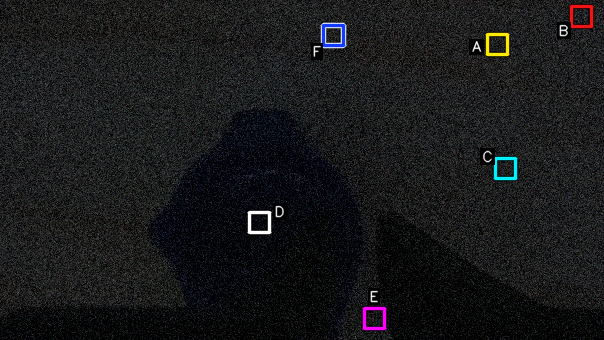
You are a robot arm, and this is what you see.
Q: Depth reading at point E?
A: I'd estimate 12.4 cm.
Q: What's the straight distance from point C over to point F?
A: Straight line: 6.8 cm.
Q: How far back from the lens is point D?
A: I'd estimate 11.6 cm.
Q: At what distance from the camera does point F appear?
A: It's 12.3 cm away.
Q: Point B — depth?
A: It's roughly 11.3 cm from the lens.
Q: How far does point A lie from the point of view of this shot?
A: Estimated at 11.6 cm.
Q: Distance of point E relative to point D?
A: I'd say 4.8 cm.
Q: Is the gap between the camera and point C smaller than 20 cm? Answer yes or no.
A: yes
